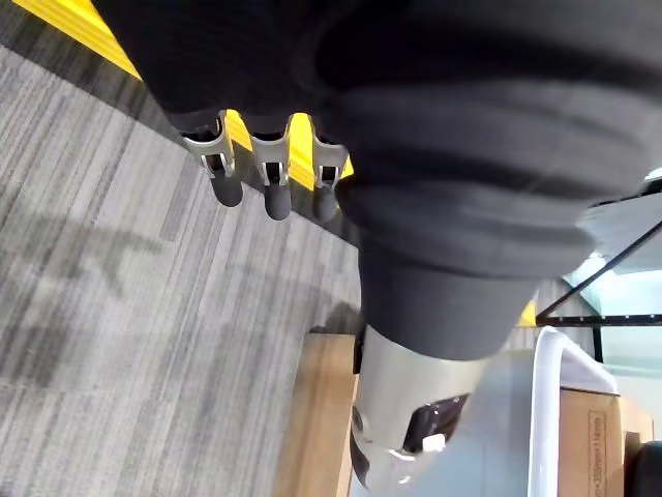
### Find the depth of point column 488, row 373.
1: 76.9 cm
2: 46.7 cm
2

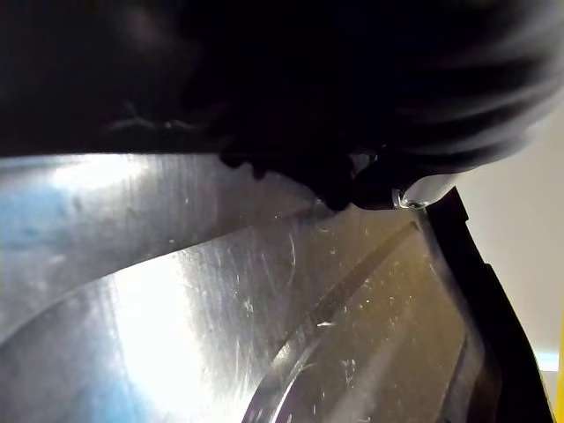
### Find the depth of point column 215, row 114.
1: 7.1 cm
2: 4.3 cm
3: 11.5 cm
1

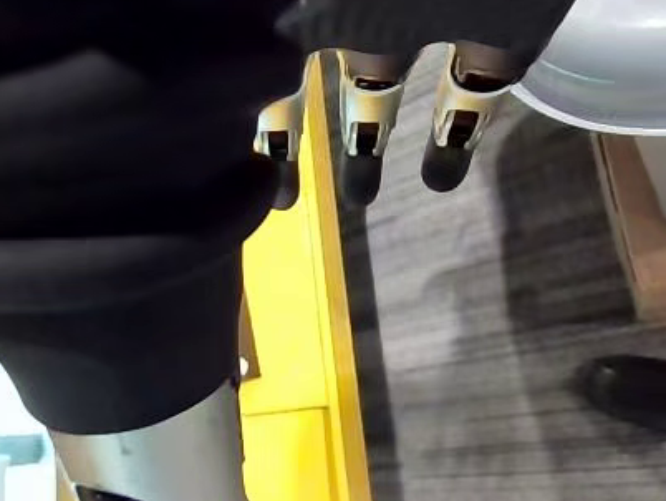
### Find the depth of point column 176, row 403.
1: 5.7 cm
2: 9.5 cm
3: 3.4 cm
1

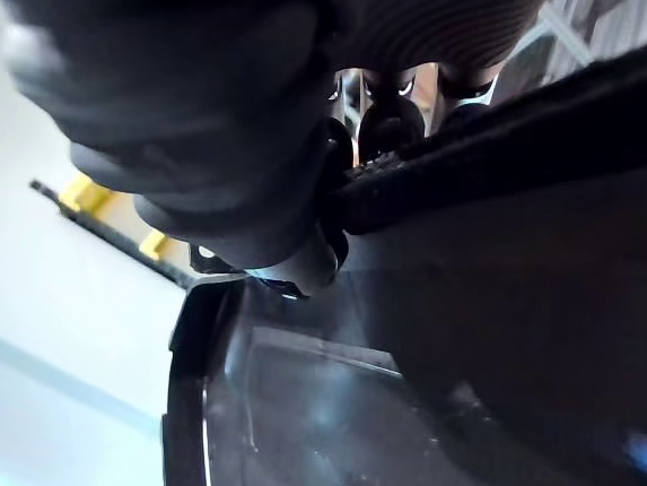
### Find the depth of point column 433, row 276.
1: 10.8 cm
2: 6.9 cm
1

